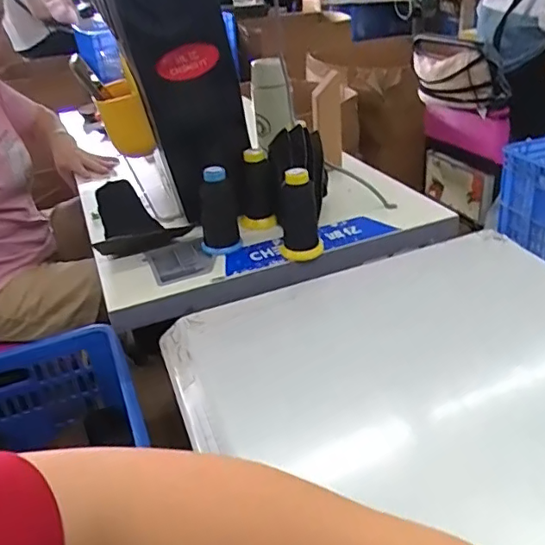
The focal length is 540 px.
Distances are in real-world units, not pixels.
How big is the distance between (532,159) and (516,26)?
1.628 feet

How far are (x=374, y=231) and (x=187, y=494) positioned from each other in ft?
1.92

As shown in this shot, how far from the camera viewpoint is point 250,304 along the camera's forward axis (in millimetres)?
684

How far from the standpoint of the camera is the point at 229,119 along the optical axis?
32.37 inches

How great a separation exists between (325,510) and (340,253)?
1.644ft

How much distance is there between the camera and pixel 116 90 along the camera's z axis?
759 millimetres

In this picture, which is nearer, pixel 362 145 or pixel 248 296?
pixel 248 296

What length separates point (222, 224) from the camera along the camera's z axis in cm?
81.5

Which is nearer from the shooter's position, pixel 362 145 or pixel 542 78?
pixel 542 78

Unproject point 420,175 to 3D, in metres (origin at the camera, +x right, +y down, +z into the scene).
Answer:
(0.544, -0.357, 1.971)

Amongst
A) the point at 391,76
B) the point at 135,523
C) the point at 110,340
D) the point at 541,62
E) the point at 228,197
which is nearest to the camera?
the point at 135,523

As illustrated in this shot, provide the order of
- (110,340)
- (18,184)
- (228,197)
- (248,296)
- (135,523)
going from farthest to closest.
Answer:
(18,184) > (110,340) > (228,197) > (248,296) > (135,523)

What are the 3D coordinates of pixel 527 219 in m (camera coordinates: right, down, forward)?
(0.608, -0.127, 1.280)

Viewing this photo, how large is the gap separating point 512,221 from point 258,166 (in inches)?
31.21

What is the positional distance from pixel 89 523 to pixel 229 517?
0.221ft

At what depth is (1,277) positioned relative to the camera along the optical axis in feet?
3.40

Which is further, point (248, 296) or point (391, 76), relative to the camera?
point (391, 76)

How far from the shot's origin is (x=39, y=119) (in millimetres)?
1137

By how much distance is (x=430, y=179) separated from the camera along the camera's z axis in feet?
5.99

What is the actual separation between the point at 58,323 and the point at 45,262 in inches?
5.41

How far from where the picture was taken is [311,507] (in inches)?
11.03

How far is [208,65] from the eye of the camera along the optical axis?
2.412 feet

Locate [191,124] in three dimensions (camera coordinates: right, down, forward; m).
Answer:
(-0.121, -0.222, 0.805)
